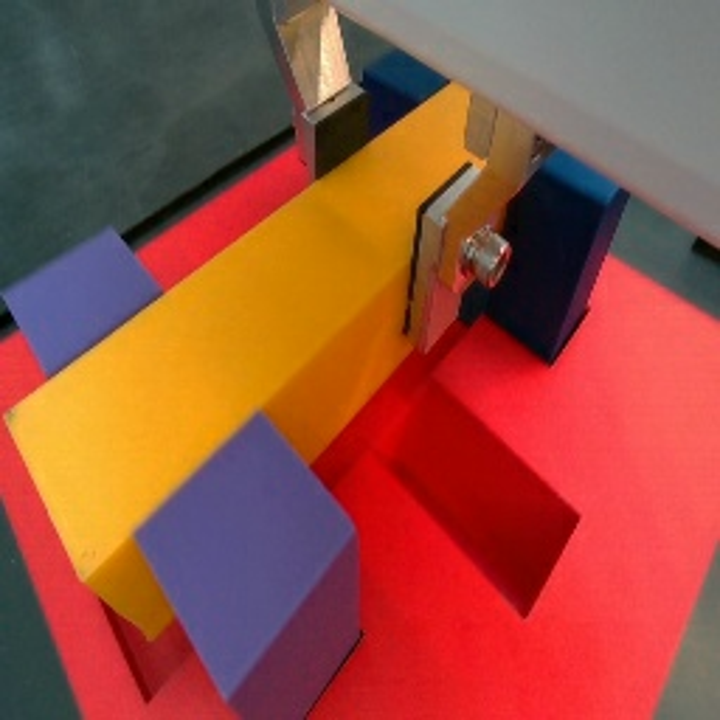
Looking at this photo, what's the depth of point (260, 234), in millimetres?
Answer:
Around 121 millimetres.
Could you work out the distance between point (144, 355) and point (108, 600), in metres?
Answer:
0.039 metres
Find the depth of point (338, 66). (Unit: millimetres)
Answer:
129 millimetres.
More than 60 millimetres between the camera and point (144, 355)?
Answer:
Yes.
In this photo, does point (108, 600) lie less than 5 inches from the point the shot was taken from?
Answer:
Yes.
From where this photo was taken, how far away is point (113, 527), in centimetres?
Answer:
About 8.1 centimetres.
